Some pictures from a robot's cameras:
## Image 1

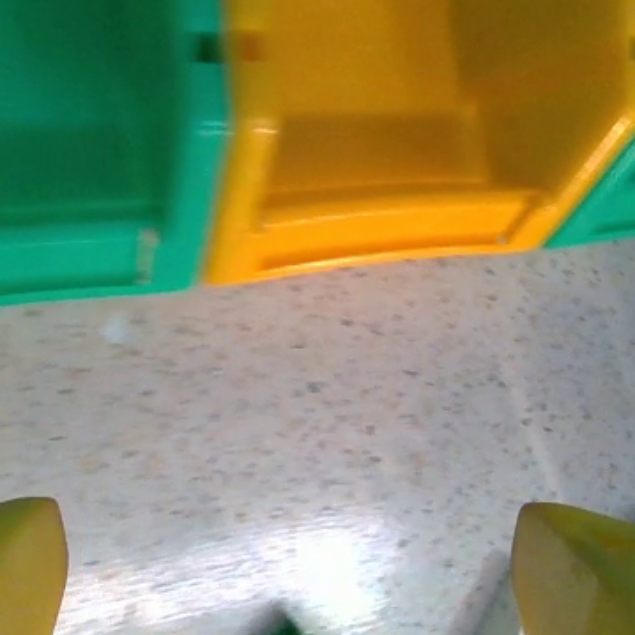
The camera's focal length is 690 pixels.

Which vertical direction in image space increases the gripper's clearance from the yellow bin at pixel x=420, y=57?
down
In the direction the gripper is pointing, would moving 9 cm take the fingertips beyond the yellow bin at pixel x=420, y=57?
no
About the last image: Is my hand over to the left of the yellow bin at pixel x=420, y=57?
yes
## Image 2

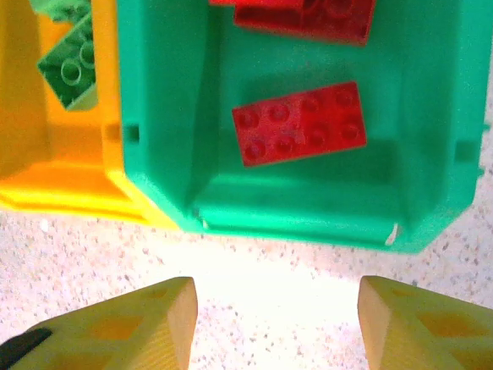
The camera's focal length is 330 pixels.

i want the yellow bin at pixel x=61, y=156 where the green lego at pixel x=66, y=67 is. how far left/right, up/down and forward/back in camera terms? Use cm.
right: 2.3 cm, up: 4.8 cm and back: 3.1 cm
